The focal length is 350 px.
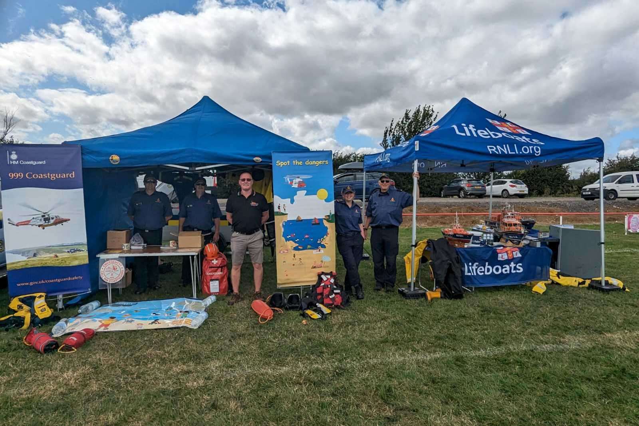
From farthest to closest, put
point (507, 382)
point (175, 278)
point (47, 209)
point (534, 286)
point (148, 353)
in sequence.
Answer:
point (175, 278), point (534, 286), point (47, 209), point (148, 353), point (507, 382)

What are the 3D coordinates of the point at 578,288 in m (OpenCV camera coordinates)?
(3.75, 1.10, 5.05)

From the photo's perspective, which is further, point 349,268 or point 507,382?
point 349,268

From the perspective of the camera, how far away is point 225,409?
239 cm

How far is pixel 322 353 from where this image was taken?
125 inches

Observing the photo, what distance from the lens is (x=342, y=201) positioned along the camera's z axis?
4988 mm

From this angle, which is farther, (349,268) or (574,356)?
(349,268)

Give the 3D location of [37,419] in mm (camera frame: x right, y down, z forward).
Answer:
(-1857, 1356, 2297)

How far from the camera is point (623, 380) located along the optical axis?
8.81 feet

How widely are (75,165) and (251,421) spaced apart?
12.4ft

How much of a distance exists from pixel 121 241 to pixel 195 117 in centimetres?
234

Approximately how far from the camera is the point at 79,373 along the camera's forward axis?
112 inches

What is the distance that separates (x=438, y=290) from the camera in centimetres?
477

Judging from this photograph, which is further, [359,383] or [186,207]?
[186,207]

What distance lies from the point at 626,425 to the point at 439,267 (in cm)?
258

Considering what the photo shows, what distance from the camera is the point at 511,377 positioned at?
2.74 metres

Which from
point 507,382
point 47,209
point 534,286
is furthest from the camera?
point 534,286

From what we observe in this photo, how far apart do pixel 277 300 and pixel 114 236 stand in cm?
258

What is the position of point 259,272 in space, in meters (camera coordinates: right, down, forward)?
(-0.82, 0.82, 4.77)

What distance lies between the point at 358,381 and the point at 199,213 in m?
3.67

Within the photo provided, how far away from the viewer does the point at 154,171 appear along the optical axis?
6551mm

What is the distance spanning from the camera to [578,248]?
5.60m

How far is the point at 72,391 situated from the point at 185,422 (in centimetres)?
104
